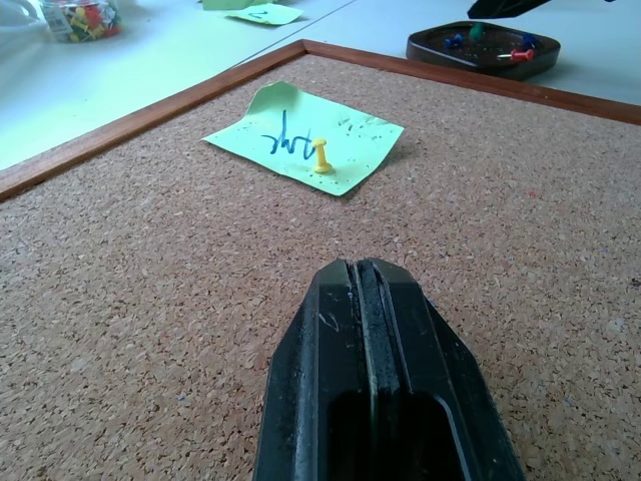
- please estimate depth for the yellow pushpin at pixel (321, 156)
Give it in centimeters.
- Roughly 16 centimeters
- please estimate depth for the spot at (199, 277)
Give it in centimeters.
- Roughly 12 centimeters
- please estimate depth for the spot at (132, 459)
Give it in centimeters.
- Roughly 8 centimeters
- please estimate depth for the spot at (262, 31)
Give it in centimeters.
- Roughly 34 centimeters
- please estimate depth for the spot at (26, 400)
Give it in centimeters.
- Roughly 9 centimeters
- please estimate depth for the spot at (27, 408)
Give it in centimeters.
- Roughly 9 centimeters
